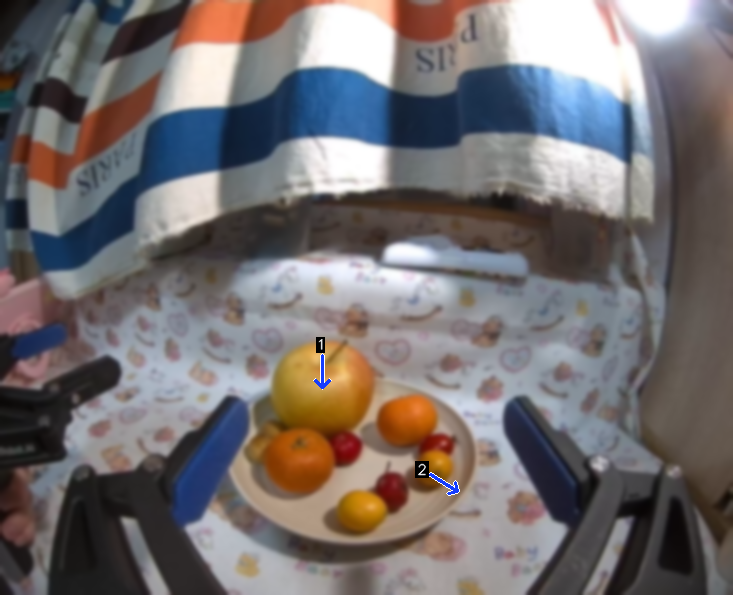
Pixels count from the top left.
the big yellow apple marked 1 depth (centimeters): 22
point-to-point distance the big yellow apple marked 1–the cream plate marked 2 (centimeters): 12
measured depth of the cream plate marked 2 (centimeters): 17
